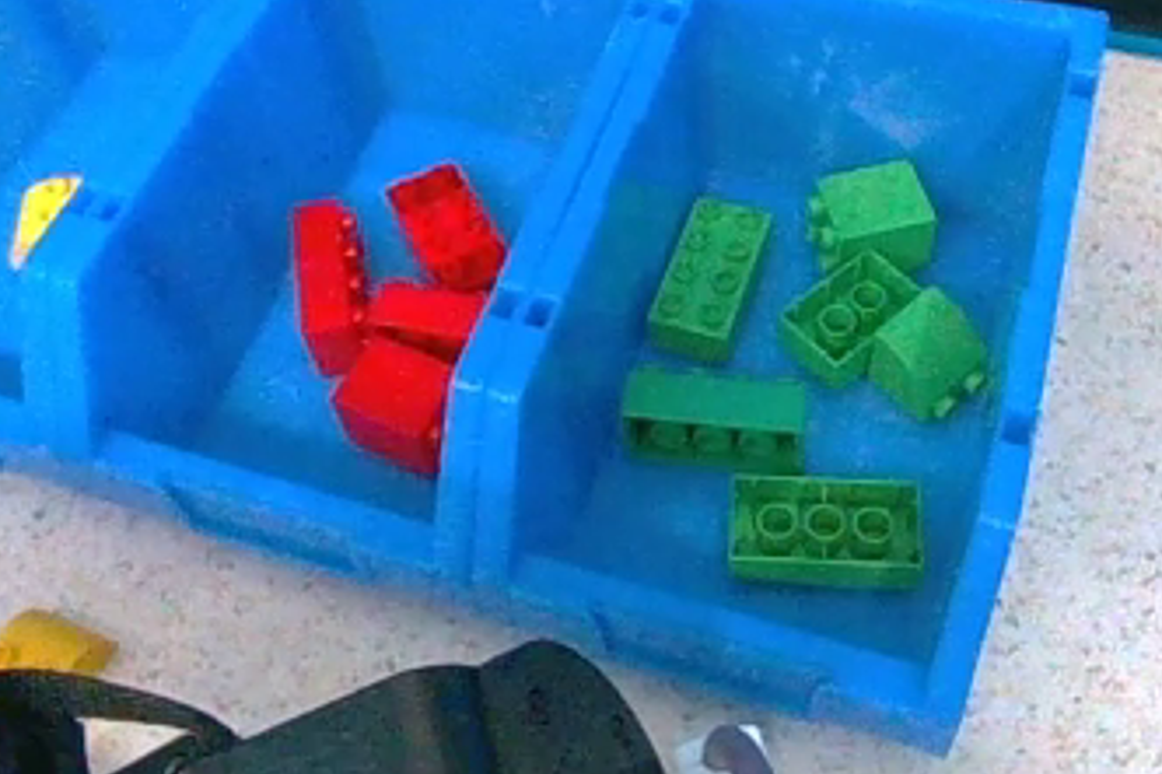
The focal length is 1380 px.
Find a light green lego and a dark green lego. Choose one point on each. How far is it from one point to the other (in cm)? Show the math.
Light green lego: at (925, 355), depth ≈ 48.6 cm
Dark green lego: at (677, 415), depth ≈ 47.6 cm
Difference across the image ≈ 9.1 cm
Depth difference = 48.6 - 47.6 = 1.0 cm
Total distance = sqrt(difference across the image^2 + depth difference^2) = sqrt(9.1^2 + 1.0^2) = 9.2 cm
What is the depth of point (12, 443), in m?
0.471
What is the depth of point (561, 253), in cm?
42.5
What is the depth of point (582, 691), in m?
0.251
